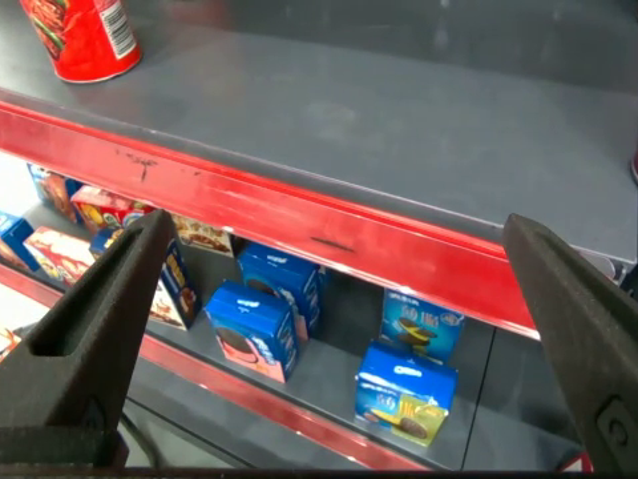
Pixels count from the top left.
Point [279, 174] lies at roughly 10.0 in from the camera.
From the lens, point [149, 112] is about 11.7 in away.
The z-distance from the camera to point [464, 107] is 11.0 in.
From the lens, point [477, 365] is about 23.6 in away.
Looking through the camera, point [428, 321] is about 21.5 in away.
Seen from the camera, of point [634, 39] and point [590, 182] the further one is point [634, 39].
